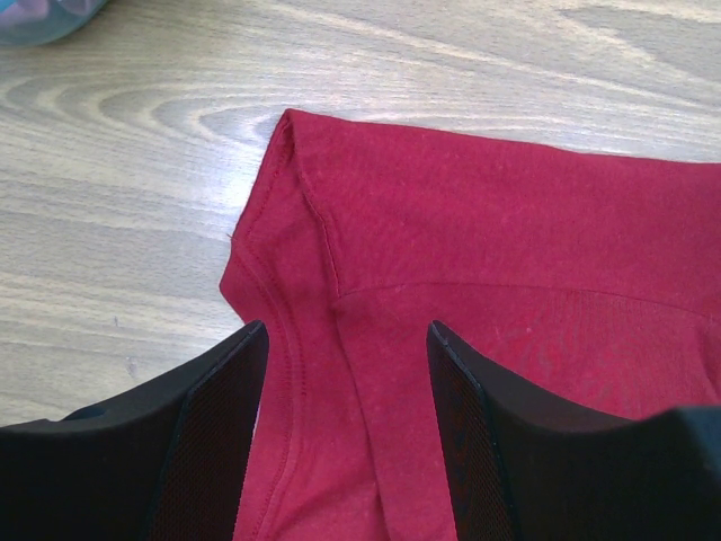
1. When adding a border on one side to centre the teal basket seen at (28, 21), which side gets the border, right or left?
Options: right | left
left
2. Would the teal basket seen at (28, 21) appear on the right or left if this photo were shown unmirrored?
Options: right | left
left
